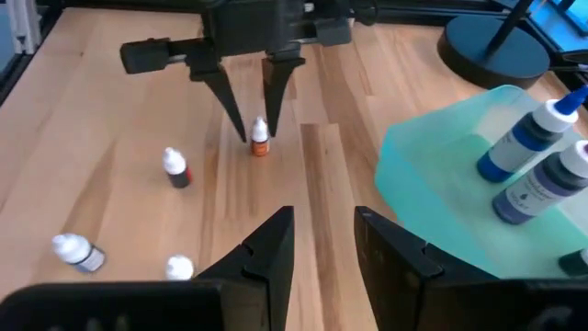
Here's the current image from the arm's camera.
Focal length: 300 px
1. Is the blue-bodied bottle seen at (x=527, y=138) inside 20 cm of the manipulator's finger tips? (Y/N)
N
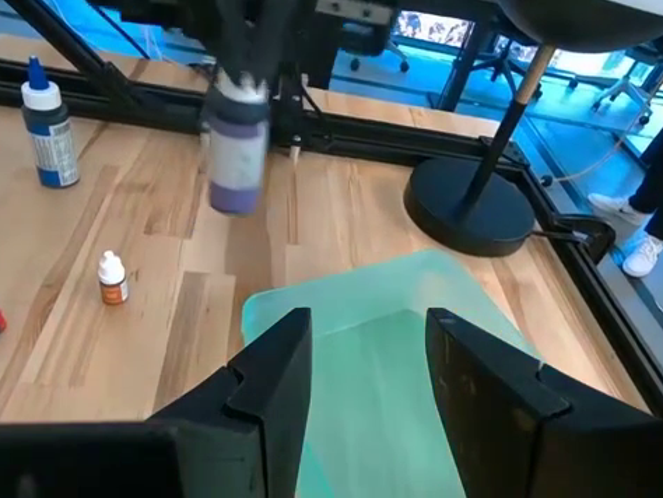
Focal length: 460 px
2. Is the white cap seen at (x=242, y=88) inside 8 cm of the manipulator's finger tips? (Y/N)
N
